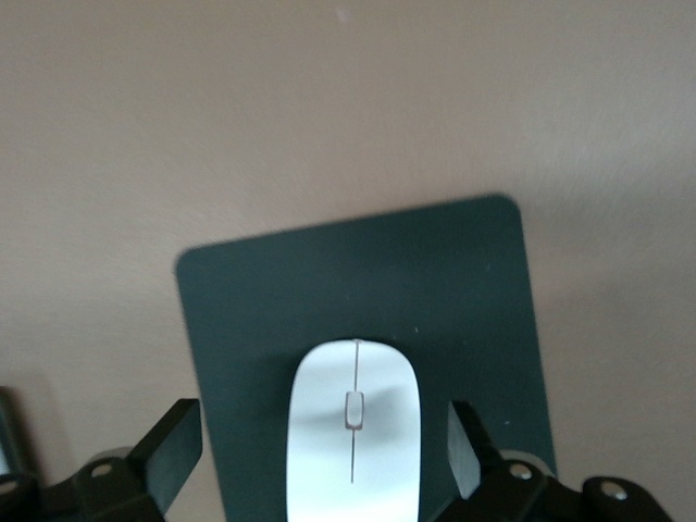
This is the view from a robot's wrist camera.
The mouse near (355, 434) is how far from the camera? (Unit: centimeters) A rough figure will do. Reply in plain English.
The distance from the camera to the mouse near (355, 434) is 18 cm.
Which is closest to the camera between the surface at (168, 429) and the surface at (252, 126)? Reply in plain English.
In this photo, of the surface at (168, 429) and the surface at (252, 126), the one closer to the camera is the surface at (168, 429).
How far from the camera would you say the surface at (440, 430) is? (Unit: centimeters) A rough figure will do. Reply in plain English.
The camera is separated from the surface at (440, 430) by 20 cm.
For this image, determine the depth of the surface at (456, 302). (Unit: centimeters) A rough figure will do. Reply in plain English.
The distance between the camera and the surface at (456, 302) comes out to 20 cm.
distance camera the surface at (271, 36)
(Unit: centimeters) A rough figure will do. Reply in plain English.
From where the picture was taken, the surface at (271, 36) is about 19 cm away.
From where this photo was taken, how far away is the surface at (584, 111)? (Unit: centimeters) A rough figure will do. Reply in plain English.
Relative to the camera, the surface at (584, 111) sits at a depth of 19 cm.
Can you measure the mouse near (355, 434) to the surface at (440, 430)? (Unit: centimeters) A rough figure will do. Reply in plain English.
The straight-line distance between the mouse near (355, 434) and the surface at (440, 430) is 5 cm.
distance from camera to the surface at (619, 30)? (Unit: centimeters) A rough figure will do. Reply in plain English.
The surface at (619, 30) sits 18 cm from the camera.
